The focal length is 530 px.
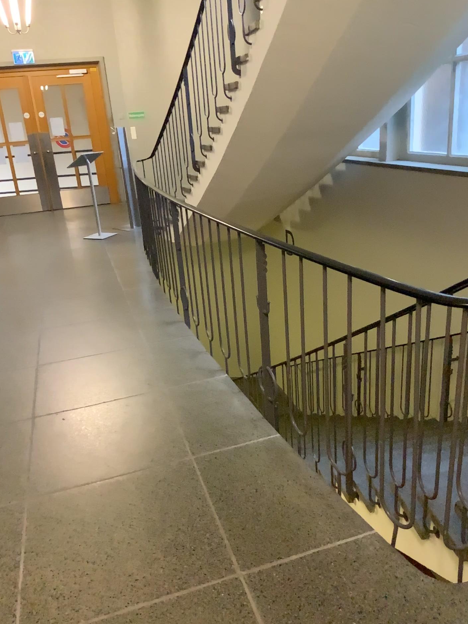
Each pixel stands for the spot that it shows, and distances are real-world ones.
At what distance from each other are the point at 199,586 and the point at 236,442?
2.58 feet

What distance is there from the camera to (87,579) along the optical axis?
68.7 inches

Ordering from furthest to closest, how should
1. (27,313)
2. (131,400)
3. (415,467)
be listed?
(27,313), (131,400), (415,467)

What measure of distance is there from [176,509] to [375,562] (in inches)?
29.3

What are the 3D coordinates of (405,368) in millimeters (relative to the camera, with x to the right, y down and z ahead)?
(675, 221, 2085)

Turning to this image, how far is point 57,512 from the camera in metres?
2.05

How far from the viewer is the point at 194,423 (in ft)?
8.52

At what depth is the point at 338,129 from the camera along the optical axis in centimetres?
456

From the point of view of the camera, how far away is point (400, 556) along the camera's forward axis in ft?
5.75

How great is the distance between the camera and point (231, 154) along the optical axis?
489 centimetres

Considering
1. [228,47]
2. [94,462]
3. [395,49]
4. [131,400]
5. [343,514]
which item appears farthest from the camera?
[228,47]

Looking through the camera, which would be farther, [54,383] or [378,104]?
[378,104]

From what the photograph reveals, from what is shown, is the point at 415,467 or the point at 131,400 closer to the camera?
the point at 415,467

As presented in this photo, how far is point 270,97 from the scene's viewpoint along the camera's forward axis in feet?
13.0

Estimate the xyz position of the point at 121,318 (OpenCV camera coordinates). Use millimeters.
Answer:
(-859, 50, 4046)

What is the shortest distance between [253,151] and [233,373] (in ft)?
8.48

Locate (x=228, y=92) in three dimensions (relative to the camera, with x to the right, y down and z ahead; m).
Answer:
(-0.04, -1.80, 4.29)

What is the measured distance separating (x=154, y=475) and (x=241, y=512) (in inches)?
17.4

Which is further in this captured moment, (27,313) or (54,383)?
(27,313)

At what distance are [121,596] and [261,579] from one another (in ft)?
1.44

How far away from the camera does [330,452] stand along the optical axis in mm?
3487

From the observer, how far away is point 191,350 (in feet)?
11.0

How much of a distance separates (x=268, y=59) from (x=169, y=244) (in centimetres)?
146
